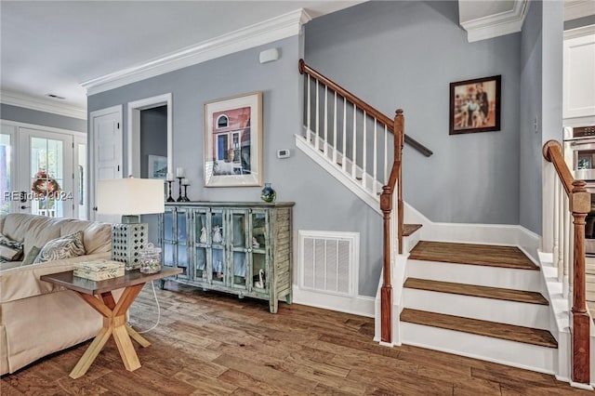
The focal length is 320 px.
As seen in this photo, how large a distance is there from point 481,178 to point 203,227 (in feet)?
9.95

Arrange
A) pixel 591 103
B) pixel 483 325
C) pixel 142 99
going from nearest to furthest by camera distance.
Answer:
pixel 483 325 → pixel 591 103 → pixel 142 99

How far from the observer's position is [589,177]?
3.07m

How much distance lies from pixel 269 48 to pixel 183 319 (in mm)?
2938

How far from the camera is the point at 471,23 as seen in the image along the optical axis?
329cm

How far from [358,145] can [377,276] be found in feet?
5.50

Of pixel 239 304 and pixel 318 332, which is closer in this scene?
pixel 318 332

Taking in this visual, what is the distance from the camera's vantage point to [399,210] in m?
2.86

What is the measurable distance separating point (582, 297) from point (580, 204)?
1.80 feet

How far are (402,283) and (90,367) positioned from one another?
229 centimetres

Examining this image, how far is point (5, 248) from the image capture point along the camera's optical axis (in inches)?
124

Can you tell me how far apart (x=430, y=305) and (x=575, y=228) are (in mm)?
1101

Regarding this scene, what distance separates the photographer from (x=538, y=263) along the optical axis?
8.04 feet

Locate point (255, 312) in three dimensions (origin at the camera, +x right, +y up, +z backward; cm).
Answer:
(-41, -110, -307)

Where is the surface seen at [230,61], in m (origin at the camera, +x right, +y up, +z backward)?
(-0.81, 1.64, -3.87)

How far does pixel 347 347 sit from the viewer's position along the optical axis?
7.73 ft

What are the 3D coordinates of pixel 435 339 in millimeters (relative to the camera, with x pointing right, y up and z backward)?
(989, -1016, -2295)

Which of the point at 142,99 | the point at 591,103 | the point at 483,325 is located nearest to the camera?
the point at 483,325

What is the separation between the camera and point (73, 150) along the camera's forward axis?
21.7 feet

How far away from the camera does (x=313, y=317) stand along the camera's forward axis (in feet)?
9.68

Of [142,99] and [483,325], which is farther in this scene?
[142,99]

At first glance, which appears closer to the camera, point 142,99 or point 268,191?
point 268,191

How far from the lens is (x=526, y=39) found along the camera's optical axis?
2.94 meters
